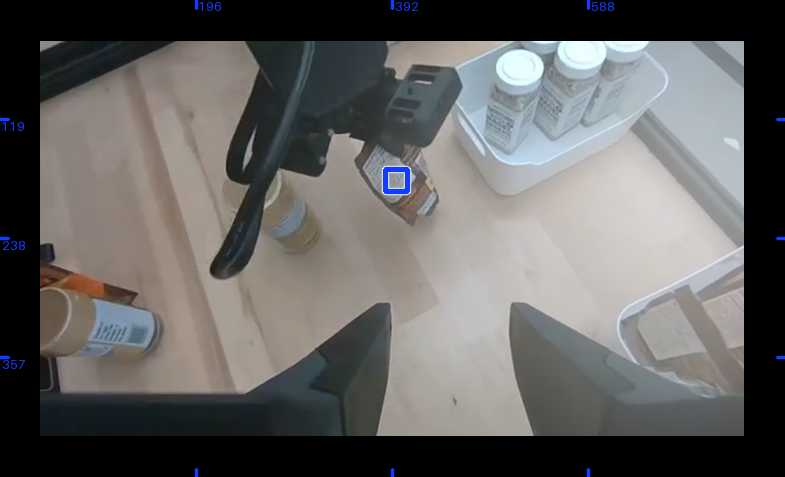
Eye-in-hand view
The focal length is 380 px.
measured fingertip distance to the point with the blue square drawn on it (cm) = 25.7
